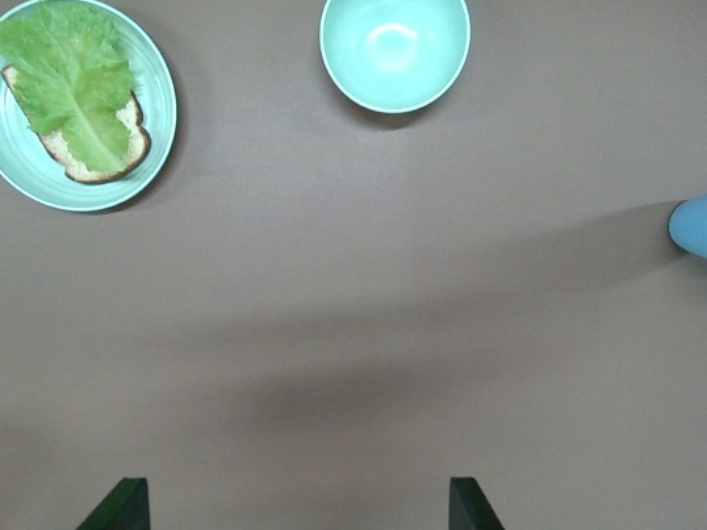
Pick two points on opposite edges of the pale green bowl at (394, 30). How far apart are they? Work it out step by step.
Actual size ≈ 13.4 cm
Opposite edges: (321, 44), (468, 44)
Apparent size = 468 - 321 = 147 px
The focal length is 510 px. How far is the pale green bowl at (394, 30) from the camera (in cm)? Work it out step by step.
Depth = focal length · actual size / apparent size = 510 · 13.4 / 147 = 46.5 cm
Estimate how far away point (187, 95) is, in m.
0.511
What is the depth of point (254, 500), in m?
0.587
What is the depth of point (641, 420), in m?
0.576
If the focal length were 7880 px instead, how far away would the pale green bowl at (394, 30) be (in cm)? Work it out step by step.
Depth = focal length · actual size / apparent size = 7880 · 13.4 / 147 = 718.3 cm
